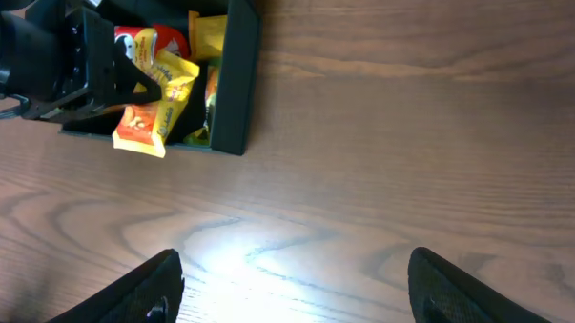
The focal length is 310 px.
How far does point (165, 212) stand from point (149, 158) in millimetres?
77

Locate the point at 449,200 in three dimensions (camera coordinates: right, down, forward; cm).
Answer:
(17.1, 4.1, 32.2)

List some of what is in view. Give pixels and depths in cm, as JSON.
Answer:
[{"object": "container", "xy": [238, 74], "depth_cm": 35.2}]

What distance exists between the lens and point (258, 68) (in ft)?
1.278

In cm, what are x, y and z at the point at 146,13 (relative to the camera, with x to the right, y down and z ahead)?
(-18.3, -19.2, 39.9)

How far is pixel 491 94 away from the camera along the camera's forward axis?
32.2cm

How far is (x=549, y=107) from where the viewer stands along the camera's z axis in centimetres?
30.8

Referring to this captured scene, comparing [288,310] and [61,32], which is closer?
[61,32]

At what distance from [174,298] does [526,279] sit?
34.8 cm

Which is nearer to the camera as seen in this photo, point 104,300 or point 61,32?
point 104,300

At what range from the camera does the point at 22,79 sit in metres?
0.215

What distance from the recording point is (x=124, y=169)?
0.424m

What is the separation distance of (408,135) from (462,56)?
0.342 feet

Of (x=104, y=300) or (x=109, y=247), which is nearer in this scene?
(x=104, y=300)

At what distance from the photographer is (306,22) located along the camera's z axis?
380 millimetres

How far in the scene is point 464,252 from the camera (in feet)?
1.032

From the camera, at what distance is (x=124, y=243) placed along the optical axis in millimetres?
414

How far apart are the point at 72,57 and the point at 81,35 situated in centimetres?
1.8
